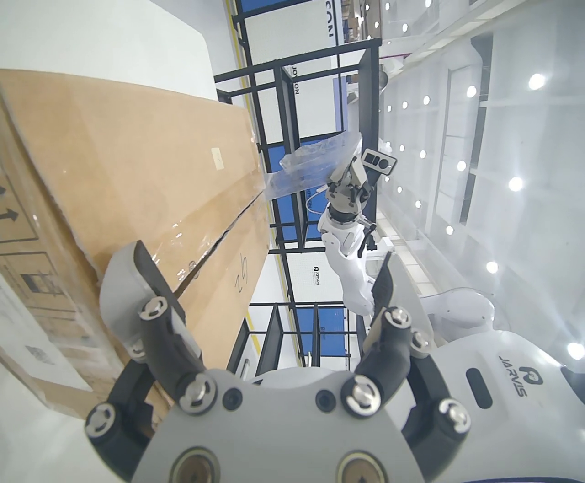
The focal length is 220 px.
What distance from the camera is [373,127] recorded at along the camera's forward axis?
2.666 feet

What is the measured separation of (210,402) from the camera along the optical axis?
54mm

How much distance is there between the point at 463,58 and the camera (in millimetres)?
3628

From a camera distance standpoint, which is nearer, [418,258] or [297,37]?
[297,37]

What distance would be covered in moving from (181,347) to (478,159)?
219.83 inches

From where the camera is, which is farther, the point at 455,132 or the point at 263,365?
the point at 455,132

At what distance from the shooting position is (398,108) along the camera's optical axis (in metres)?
4.929

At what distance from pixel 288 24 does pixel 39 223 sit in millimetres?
3166

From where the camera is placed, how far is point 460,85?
12.583ft

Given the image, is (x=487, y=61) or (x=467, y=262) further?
(x=467, y=262)

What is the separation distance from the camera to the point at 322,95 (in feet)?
8.438

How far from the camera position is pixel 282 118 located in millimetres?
836

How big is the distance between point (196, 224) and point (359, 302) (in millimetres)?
541

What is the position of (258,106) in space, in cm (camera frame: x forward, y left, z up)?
(268.4, 25.9, 173.4)

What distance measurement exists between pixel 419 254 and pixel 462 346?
5.549 metres

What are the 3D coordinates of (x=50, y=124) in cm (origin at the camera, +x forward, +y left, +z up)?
(7.2, 8.4, 4.4)

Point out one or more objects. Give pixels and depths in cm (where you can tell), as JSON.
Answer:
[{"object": "clear tape strip", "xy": [314, 168]}, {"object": "box", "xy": [136, 151], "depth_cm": 11.5}]

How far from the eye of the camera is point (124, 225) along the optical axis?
106 mm
